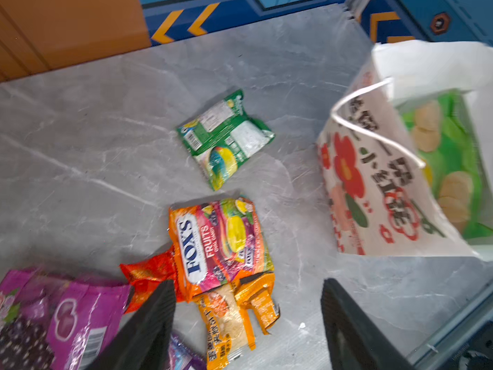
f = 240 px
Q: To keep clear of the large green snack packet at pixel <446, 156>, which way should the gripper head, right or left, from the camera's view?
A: left
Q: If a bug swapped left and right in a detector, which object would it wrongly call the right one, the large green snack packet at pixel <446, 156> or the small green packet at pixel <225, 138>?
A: the small green packet
